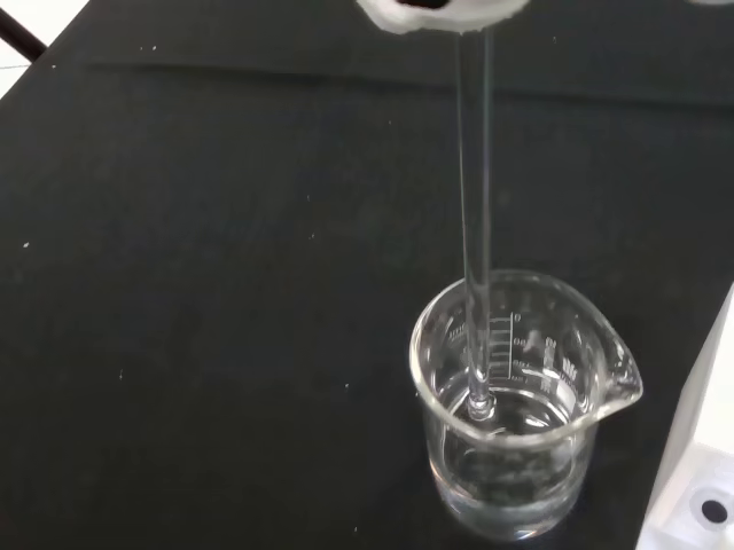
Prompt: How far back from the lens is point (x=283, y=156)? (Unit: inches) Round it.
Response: Approx. 18 inches.

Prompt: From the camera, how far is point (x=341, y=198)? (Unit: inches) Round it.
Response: Approx. 17 inches.

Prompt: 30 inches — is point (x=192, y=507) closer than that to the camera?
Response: Yes.

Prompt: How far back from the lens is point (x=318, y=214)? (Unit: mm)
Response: Approx. 415 millimetres.

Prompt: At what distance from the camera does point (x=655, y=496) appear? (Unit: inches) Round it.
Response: Approx. 11 inches.

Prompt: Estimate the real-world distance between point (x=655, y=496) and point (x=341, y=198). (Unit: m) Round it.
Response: Approx. 0.23 metres.

